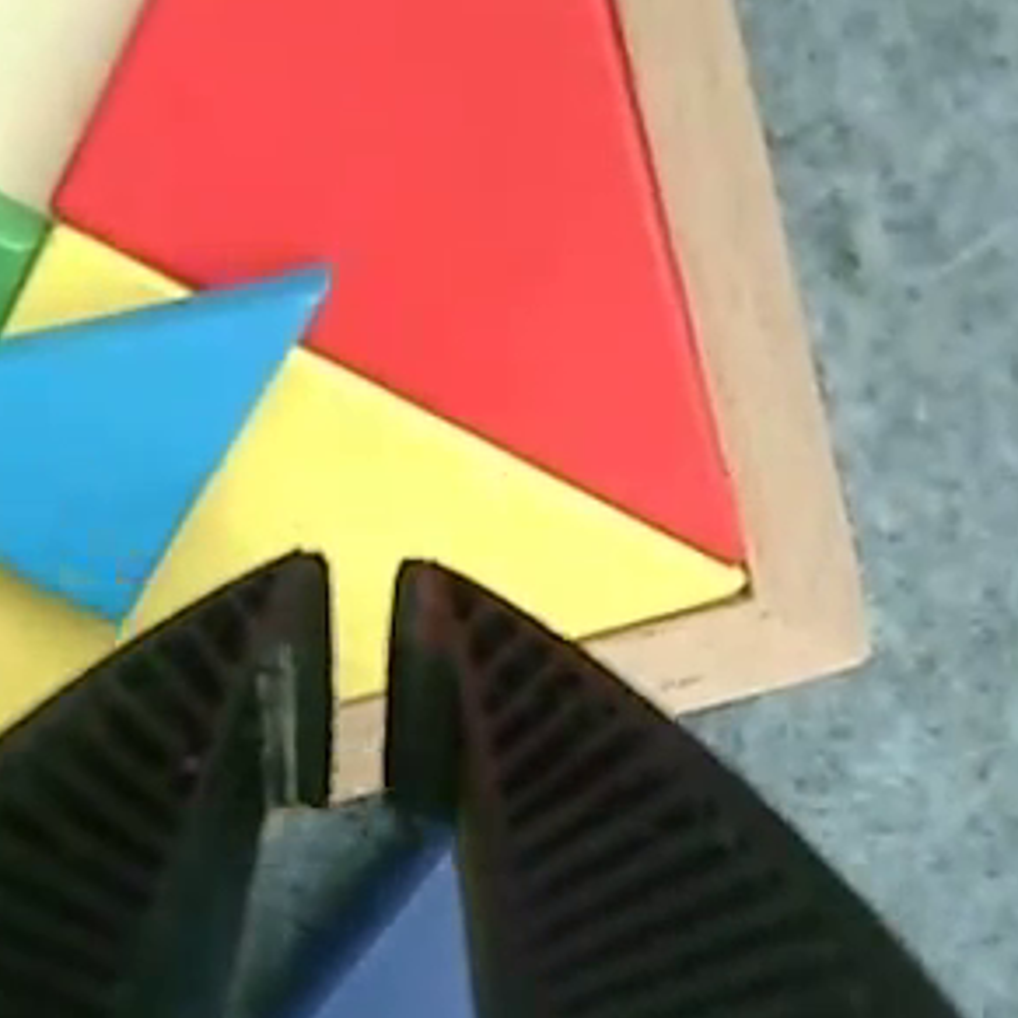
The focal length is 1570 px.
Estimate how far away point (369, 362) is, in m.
0.134
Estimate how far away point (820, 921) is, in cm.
8.6
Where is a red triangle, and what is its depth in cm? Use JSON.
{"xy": [400, 64], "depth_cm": 12.7}
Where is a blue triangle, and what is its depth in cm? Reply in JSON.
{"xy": [64, 432], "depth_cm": 13.0}
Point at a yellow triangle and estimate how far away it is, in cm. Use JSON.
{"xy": [400, 515], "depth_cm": 13.8}
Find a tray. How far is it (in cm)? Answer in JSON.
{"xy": [659, 64], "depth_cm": 12.9}
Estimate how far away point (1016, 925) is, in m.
0.161
